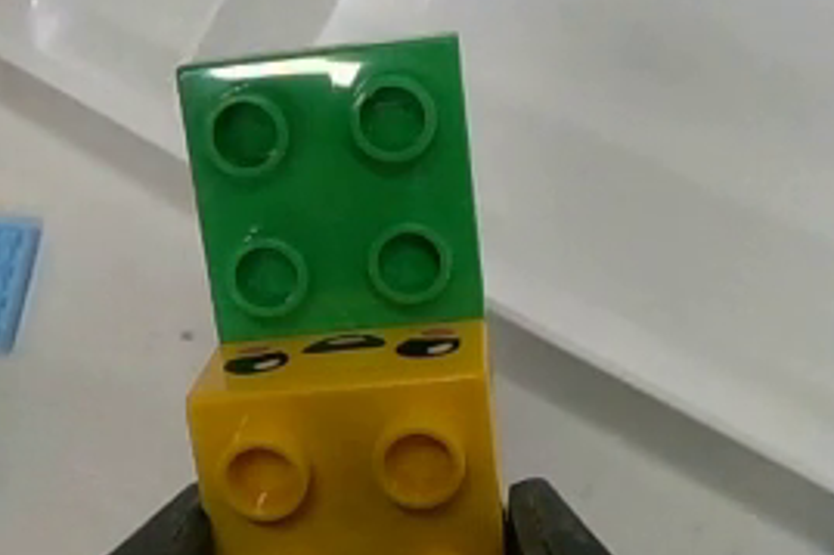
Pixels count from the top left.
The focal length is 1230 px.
How wide is the green lego at (x=330, y=156), so I know how far to open the claw? -> 3.0 centimetres
From this vantage point, how far off is the square yellow lego at (x=342, y=448)? -> 12.6 centimetres
i need the depth for the green lego at (x=330, y=156) -> 13.6 centimetres
